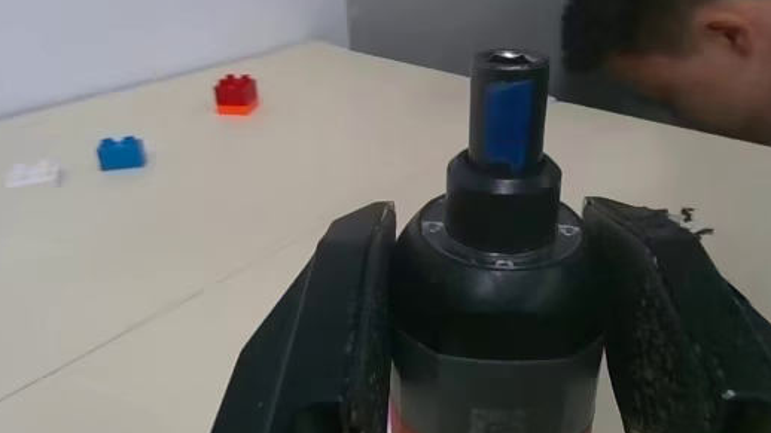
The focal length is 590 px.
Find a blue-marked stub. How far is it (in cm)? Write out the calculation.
Pixel: (506, 97)
Edge pixels: (508, 82), (508, 165)
Apparent size = 165 - 82 = 83 px
True size ≈ 1.1 cm
Depth = focal length · true size / apparent size = 590 · 1.1 / 83 = 7.8 cm
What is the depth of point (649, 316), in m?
0.07
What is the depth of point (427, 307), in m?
0.08
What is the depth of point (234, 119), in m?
0.53
